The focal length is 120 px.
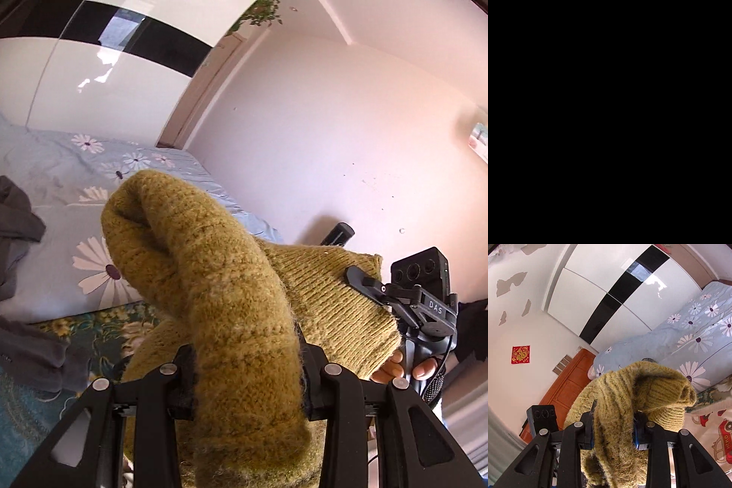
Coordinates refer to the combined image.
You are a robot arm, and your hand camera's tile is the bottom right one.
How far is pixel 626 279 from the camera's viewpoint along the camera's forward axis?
1.246 metres

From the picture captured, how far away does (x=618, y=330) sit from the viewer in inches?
73.51

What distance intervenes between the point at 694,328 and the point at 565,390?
5.283ft

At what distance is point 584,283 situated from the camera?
4.766ft

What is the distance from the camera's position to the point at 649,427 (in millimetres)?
69

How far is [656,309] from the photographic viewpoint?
4.521 feet

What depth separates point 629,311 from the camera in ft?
5.151

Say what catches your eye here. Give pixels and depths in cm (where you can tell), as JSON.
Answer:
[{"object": "white wardrobe", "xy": [613, 300], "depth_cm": 153.5}, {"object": "orange headboard", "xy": [566, 390], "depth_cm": 149.6}, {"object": "sweater", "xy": [632, 393]}]

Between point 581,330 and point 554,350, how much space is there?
26.17 inches

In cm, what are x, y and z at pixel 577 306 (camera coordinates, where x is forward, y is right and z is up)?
(178.5, -57.0, 106.0)

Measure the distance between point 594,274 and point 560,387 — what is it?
1715 millimetres

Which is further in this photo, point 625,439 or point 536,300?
point 536,300

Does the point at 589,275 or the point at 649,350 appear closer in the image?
the point at 649,350

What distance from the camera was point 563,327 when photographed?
222.0 cm

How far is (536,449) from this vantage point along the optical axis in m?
0.046

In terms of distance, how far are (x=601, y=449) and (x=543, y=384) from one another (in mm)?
1750

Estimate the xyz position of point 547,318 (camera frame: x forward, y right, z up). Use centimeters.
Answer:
(206.7, -132.8, 103.8)
